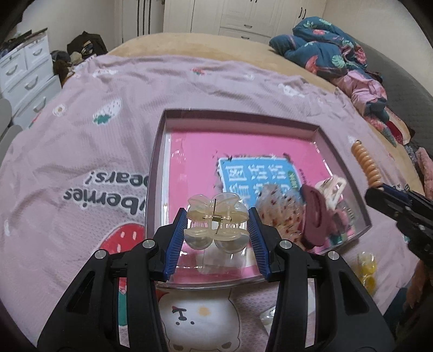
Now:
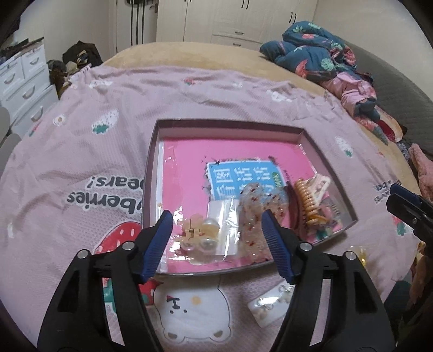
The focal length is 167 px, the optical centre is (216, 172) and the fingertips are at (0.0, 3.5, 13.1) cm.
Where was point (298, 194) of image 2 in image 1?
[314, 196]
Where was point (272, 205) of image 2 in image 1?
[288, 209]
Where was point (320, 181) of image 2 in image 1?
[336, 183]
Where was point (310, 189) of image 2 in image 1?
[327, 191]
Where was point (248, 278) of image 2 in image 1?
[261, 288]
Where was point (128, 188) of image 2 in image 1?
[130, 185]
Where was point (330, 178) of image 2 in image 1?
[345, 179]
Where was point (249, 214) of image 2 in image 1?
[267, 219]
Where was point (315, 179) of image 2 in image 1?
[331, 180]
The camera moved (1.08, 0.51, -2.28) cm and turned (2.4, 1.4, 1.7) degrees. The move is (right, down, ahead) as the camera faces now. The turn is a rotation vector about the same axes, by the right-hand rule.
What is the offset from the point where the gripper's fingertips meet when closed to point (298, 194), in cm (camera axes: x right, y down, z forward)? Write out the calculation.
Match in image 1: (314, 196)
Lens distortion: too large to triangulate
Estimated depth ≈ 21.5 cm
Right of the camera ≈ 11.6 cm
Down from the camera ≈ 3.0 cm
Offset = (right, down, depth) - fingertips = (11.6, 3.0, 21.5) - (0.0, 3.5, 13.1) = (11.6, -0.5, 8.4) cm
Between the fingers? no
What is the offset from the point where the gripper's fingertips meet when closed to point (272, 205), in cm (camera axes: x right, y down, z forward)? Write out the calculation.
Match in image 1: (288, 209)
Lens distortion: too large to triangulate
Estimated depth ≈ 20.1 cm
Right of the camera ≈ 7.1 cm
Down from the camera ≈ 4.2 cm
Offset = (right, down, depth) - fingertips = (7.1, 4.2, 20.1) - (0.0, 3.5, 13.1) = (7.1, 0.7, 7.0) cm
Between the fingers? no
